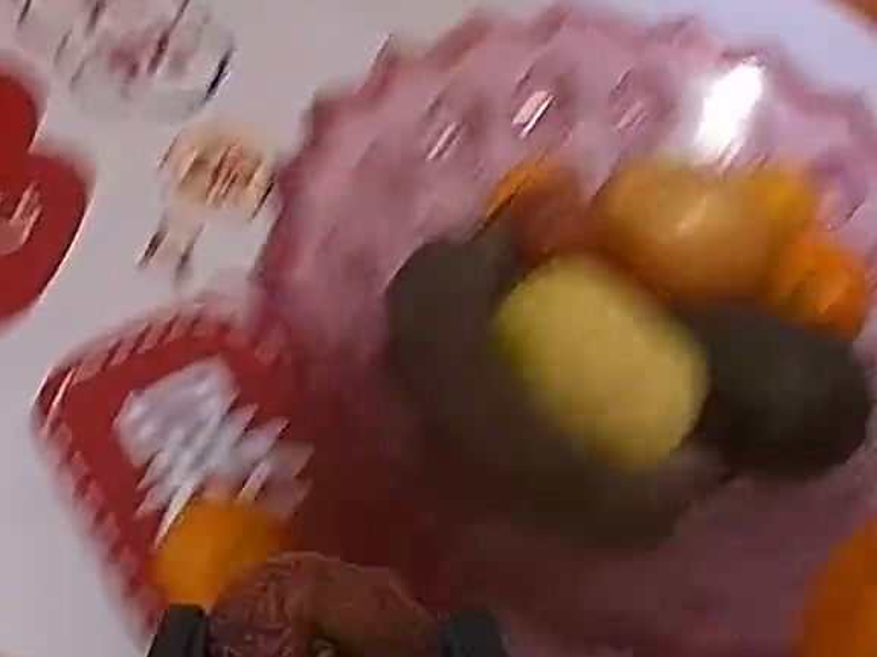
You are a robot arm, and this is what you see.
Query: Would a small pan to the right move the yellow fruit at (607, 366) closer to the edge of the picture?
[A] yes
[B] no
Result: B
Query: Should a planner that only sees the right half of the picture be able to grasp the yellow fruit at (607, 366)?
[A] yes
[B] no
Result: A
